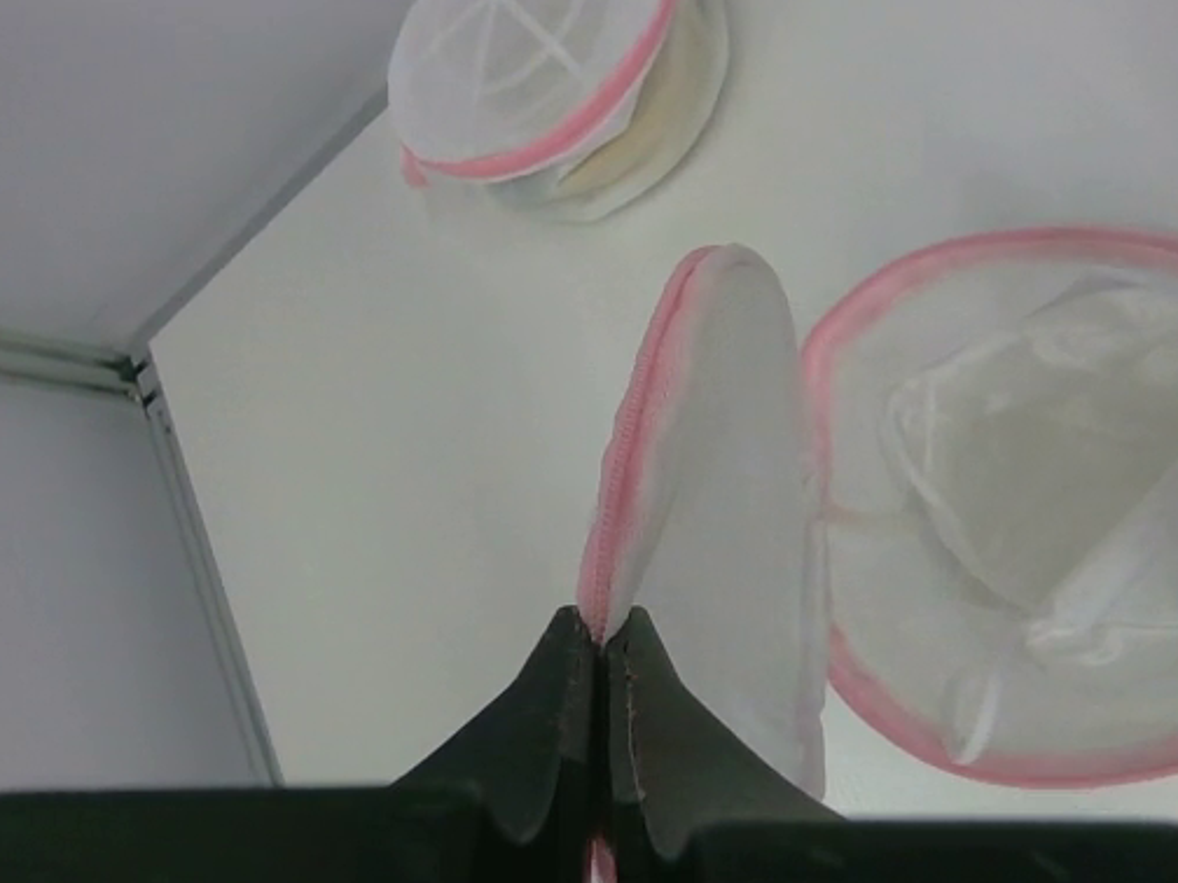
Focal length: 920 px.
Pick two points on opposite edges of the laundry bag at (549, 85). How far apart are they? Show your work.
Actual size ~ 16.6 cm
Opposite edges: (389, 85), (721, 85)
Apparent size = 721 - 389 = 332 px
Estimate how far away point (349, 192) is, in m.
0.602
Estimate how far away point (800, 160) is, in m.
0.445
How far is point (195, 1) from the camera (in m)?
0.501
